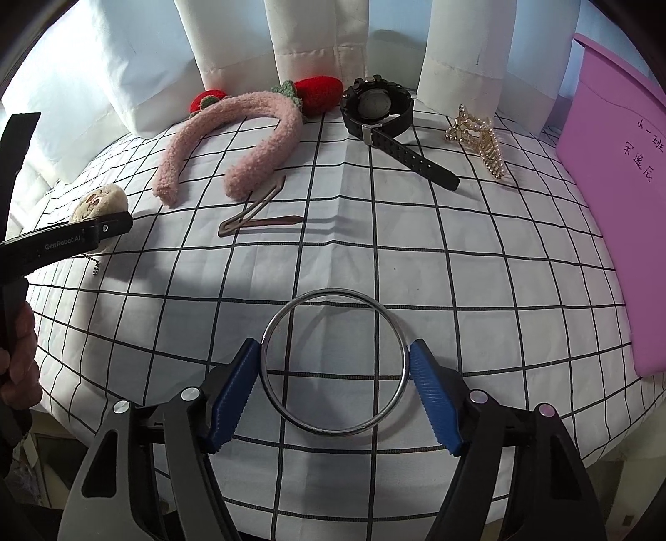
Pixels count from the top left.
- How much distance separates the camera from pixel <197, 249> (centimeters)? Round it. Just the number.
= 16
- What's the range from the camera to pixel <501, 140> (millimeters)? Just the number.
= 213
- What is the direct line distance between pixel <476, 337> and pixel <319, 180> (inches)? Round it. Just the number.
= 6
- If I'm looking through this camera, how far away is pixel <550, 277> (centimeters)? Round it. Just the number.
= 14
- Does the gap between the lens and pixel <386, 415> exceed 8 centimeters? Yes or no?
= Yes.
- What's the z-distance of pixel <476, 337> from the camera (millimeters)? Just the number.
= 128
